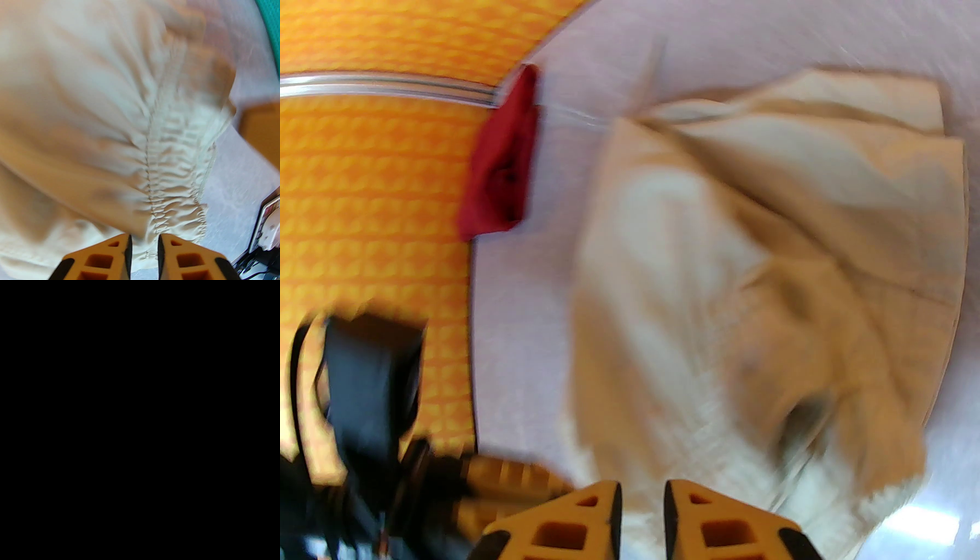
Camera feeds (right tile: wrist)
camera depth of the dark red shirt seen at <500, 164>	39.2 cm
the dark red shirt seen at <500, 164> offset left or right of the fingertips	left: 15.7 cm
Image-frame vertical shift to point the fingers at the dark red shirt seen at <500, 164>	up
